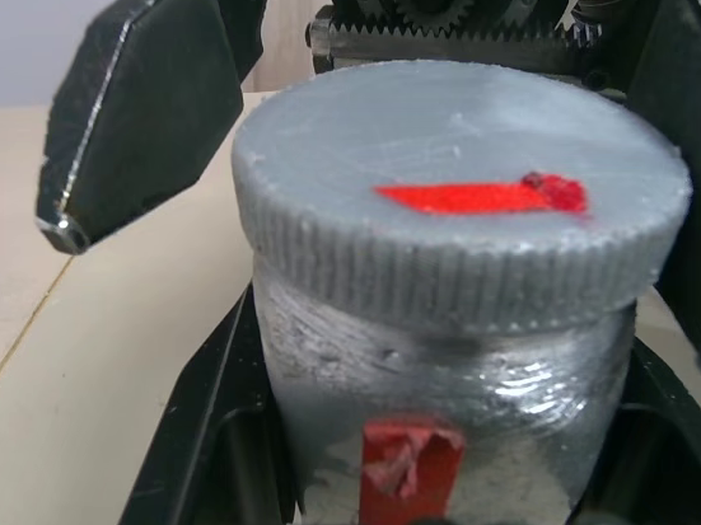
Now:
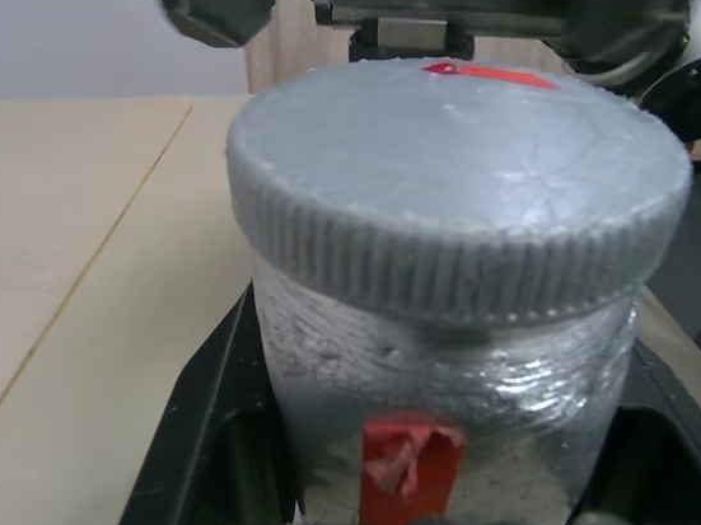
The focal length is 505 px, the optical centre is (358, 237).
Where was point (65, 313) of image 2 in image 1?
[40, 337]
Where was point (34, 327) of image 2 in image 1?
[7, 353]
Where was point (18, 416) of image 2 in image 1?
out of view
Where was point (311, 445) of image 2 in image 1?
on the gripper
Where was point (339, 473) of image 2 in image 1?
on the gripper
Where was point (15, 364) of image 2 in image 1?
out of view
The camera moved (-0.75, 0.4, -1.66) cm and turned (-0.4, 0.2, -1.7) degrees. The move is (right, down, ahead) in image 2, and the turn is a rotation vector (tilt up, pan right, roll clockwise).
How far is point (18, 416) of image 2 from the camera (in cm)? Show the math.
In image 1: out of view, so can't triangulate
Estimated depth: about 23.4 cm
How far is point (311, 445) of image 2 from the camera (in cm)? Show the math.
In image 1: it moves with the camera, so can't triangulate
Estimated depth: about 6.1 cm
